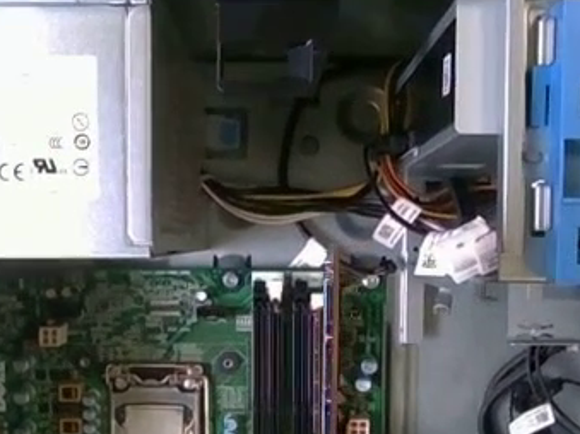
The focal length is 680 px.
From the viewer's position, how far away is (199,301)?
1.142 feet

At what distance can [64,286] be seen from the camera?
0.348m

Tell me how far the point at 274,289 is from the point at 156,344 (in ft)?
0.227

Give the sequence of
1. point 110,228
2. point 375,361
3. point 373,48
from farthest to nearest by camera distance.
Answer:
point 375,361, point 373,48, point 110,228

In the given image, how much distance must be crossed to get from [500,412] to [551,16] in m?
0.231

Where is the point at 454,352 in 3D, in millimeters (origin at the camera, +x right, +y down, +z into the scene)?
(90, 75, 365)

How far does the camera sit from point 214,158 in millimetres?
359

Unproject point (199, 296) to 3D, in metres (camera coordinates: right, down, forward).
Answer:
(-0.047, 0.041, 0.345)

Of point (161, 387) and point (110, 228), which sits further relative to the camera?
point (161, 387)

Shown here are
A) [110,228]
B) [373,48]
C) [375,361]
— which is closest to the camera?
[110,228]

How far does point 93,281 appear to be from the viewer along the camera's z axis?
34.9 centimetres

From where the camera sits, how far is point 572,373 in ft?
1.189

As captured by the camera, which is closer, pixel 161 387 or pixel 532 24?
pixel 532 24

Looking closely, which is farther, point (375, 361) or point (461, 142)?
point (375, 361)

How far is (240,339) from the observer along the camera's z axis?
0.349 m

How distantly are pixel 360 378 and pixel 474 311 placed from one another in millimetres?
76

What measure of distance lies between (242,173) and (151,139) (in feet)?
0.498

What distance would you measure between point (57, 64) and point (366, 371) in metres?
0.213

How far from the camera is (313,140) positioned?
0.362m

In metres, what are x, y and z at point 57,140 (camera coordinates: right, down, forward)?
(-0.071, -0.023, 0.207)

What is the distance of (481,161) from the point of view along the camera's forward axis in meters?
0.274

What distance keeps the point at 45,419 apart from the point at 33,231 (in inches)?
7.08

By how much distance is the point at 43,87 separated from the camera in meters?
0.208
